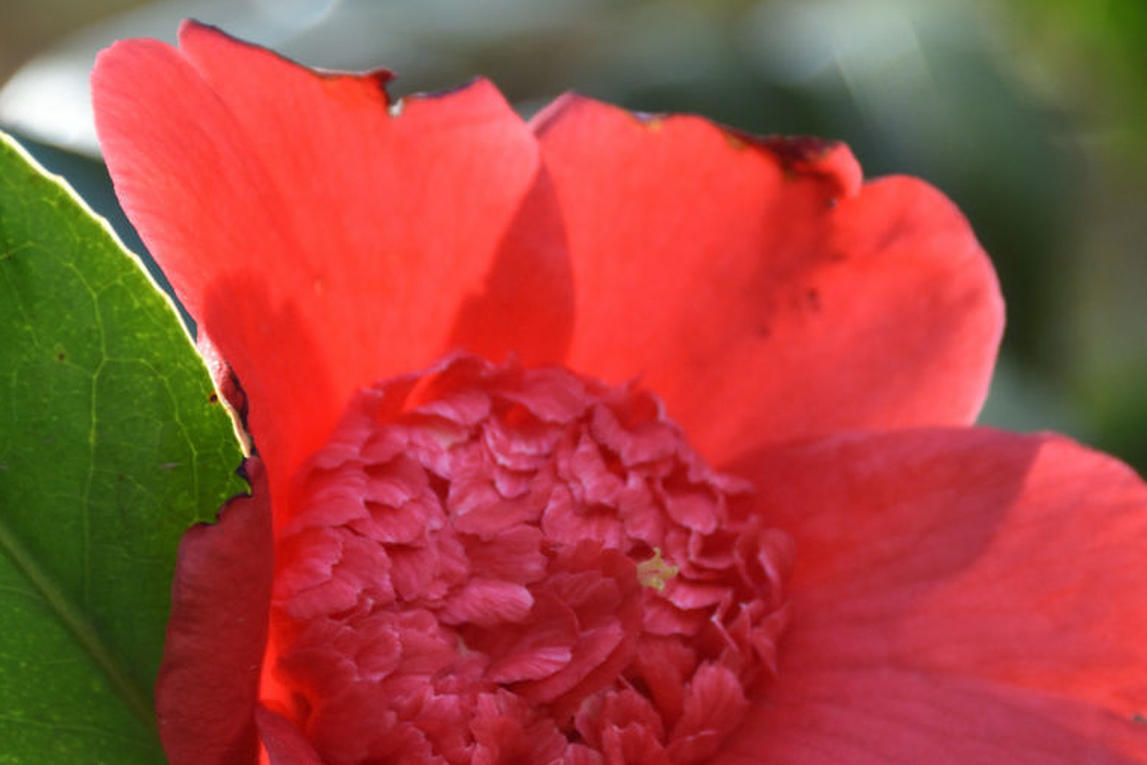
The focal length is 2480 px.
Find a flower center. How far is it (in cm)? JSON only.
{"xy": [521, 602], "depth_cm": 20.5}
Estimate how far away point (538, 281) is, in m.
0.222
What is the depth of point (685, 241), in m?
0.229
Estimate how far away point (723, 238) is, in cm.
22.9
